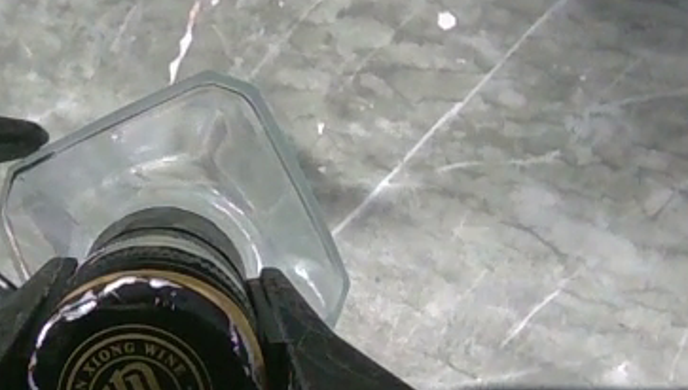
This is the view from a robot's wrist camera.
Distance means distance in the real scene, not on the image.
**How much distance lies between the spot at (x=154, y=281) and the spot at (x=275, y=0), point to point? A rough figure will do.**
They're about 0.28 m apart.

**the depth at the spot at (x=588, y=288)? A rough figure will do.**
I'd say 0.31 m.

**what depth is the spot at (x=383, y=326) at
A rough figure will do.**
About 0.35 m.

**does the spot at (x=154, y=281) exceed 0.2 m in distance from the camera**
no

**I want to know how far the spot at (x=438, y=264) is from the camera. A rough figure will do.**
Somewhere near 0.34 m.

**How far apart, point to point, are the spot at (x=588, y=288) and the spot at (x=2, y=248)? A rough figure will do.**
Roughly 0.32 m.

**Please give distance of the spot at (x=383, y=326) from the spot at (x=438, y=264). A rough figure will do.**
Around 0.04 m, point to point.

